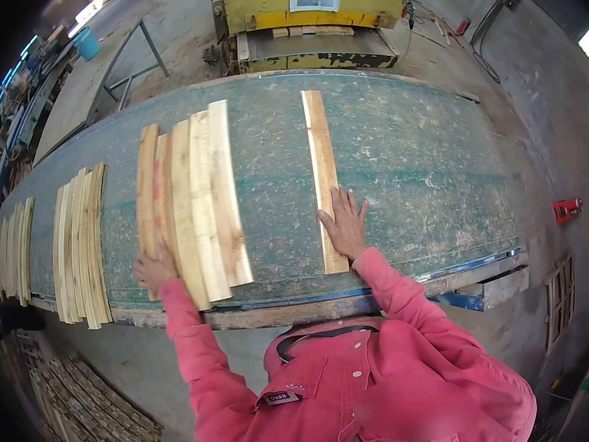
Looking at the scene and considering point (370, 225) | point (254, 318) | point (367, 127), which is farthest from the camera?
point (367, 127)

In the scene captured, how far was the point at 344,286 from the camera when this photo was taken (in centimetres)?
51.5

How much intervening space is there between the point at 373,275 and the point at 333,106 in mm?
498

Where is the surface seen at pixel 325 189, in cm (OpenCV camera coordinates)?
(7.3, -7.6, 53.6)

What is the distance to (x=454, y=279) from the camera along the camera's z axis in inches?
20.56

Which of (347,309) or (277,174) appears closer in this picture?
(347,309)

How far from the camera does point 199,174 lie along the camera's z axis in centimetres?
53.2

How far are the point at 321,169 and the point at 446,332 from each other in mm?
444

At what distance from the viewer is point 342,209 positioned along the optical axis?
0.515 meters

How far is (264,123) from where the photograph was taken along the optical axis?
23.58 inches

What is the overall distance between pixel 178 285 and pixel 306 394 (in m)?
0.350

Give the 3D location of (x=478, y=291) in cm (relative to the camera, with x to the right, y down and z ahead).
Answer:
(60.1, 22.8, 53.9)

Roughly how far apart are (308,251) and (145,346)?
135.1 centimetres

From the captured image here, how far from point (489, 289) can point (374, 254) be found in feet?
1.672

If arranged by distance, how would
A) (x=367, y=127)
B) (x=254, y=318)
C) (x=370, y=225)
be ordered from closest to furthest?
(x=254, y=318), (x=370, y=225), (x=367, y=127)

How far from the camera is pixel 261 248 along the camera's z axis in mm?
528

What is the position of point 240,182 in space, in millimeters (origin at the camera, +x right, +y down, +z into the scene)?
(-138, -98, 557)

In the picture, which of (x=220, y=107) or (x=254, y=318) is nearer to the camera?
(x=254, y=318)

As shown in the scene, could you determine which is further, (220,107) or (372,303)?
(220,107)

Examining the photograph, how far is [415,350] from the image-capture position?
225mm

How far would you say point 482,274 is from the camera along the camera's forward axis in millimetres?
519

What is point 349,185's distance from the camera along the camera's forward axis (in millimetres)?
566

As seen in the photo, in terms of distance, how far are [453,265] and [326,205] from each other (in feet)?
1.359
